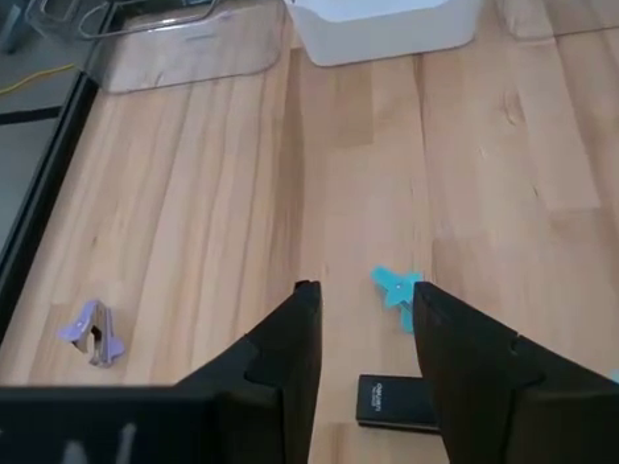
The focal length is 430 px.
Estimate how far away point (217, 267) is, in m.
0.377
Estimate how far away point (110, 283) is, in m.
0.392
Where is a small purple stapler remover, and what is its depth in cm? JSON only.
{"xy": [94, 323], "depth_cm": 35.1}
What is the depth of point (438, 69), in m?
0.434
